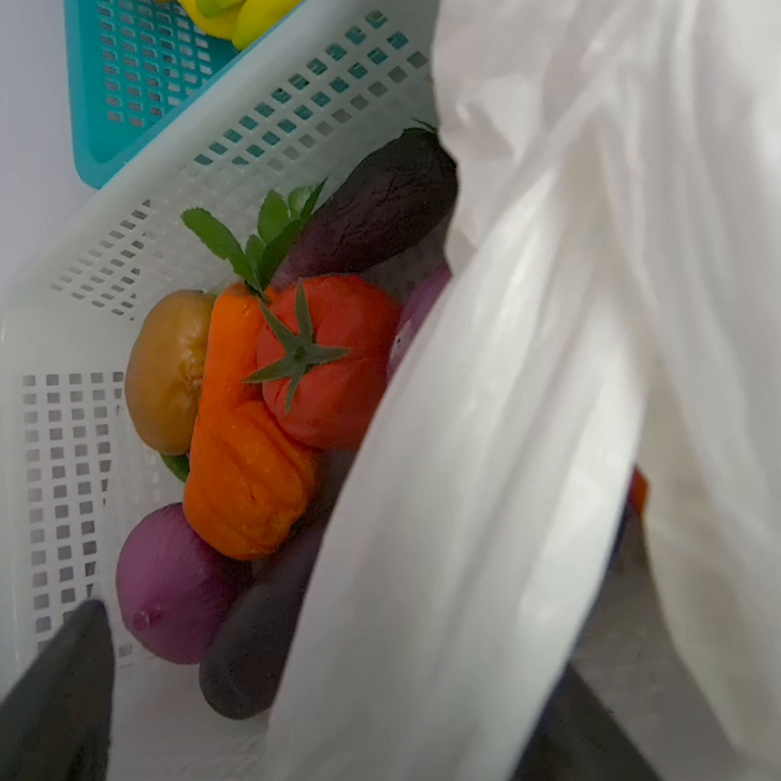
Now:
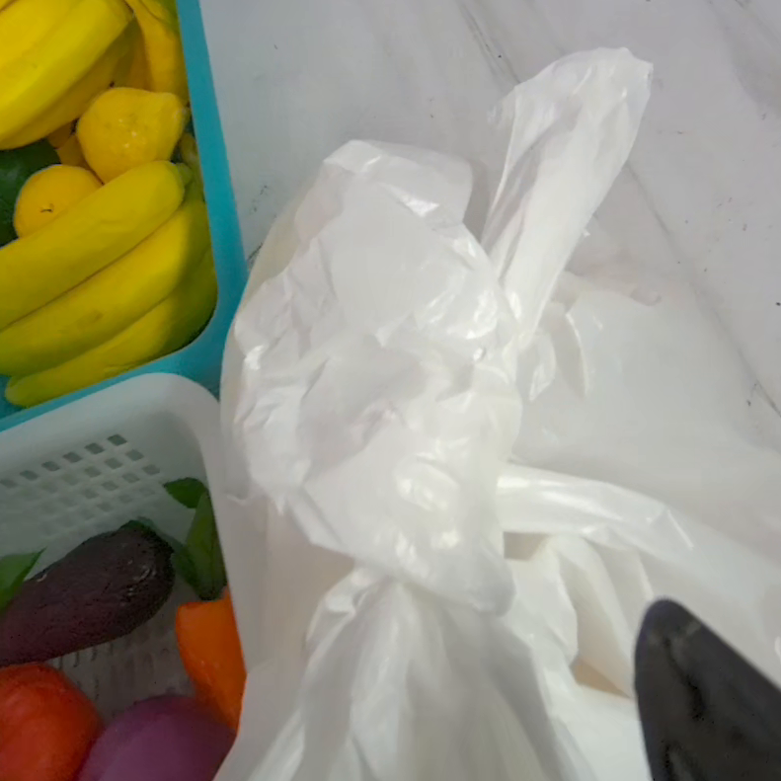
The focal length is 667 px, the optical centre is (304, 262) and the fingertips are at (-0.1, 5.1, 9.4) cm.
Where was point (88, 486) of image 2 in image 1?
[357, 92]
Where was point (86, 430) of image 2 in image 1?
[343, 11]
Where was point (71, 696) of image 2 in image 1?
[376, 289]
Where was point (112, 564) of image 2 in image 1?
[392, 166]
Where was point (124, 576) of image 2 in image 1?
[406, 172]
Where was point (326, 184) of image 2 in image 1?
out of view
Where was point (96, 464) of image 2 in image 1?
[360, 59]
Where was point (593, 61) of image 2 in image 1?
out of view
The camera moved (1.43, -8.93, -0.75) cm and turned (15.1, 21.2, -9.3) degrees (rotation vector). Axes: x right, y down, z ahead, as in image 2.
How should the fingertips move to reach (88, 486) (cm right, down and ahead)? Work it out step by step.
Match in image 1: (357, 92)
Lens distortion: small, but non-square pixels can throw off triangulation
Depth: about 29.6 cm
Right of the camera: about -9.6 cm
Down from the camera: about 9.3 cm
Offset = (right, down, depth) - fingertips = (-9.6, 9.3, 29.6) - (-0.1, 5.1, 9.4) = (-9.5, 4.2, 20.2) cm
Between the fingers? no
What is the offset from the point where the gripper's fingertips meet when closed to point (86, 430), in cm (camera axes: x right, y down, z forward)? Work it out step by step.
Match in image 1: (343, 11)
Lens distortion: small, but non-square pixels can throw off triangulation
Depth: about 26.9 cm
Right of the camera: about -8.8 cm
Down from the camera: about 6.4 cm
Offset = (right, down, depth) - fingertips = (-8.8, 6.4, 26.9) - (-0.1, 5.1, 9.4) = (-8.7, 1.3, 17.5) cm
Between the fingers? no
